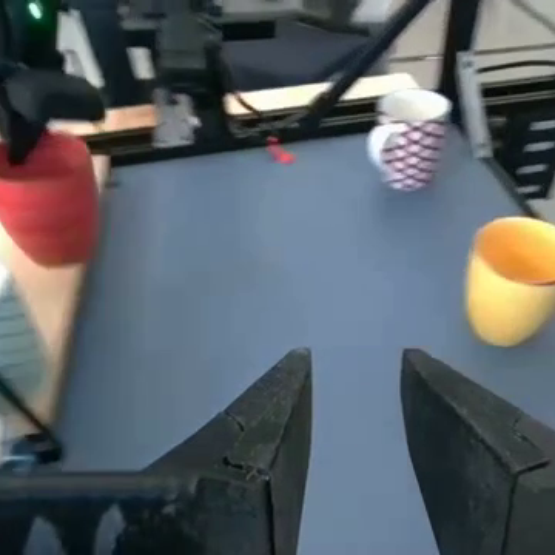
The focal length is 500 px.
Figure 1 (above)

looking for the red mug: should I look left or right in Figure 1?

Left

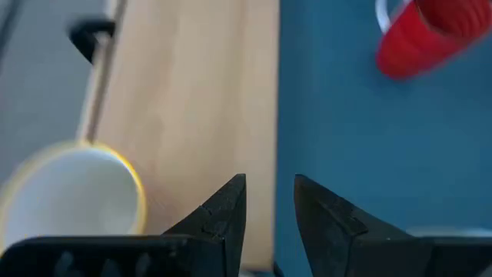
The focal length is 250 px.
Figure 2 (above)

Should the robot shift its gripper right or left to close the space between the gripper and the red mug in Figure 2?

Right

